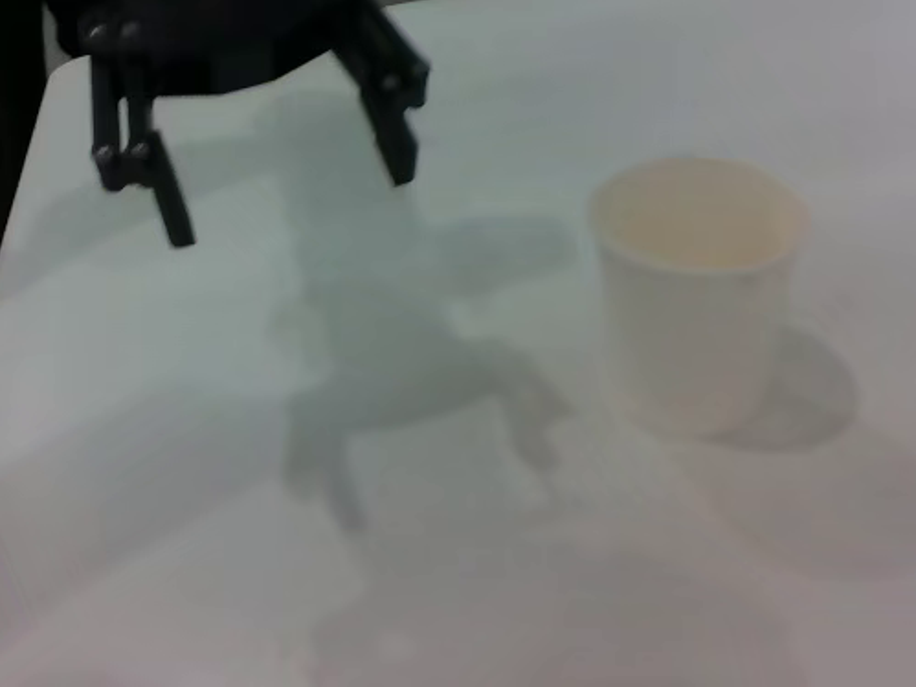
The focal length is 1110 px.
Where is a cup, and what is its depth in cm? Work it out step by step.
Pixel: (698, 236)
Opposite edges: (699, 158), (699, 436)
Span in the image = 436 - 158 = 278 px
Physical span ~ 10.3 cm
Distance = focal length * physical span / span in the image = 1110 * 10.3 / 278 = 41.1 cm
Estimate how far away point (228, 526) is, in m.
0.403
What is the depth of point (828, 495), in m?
0.385
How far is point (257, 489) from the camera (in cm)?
41.7
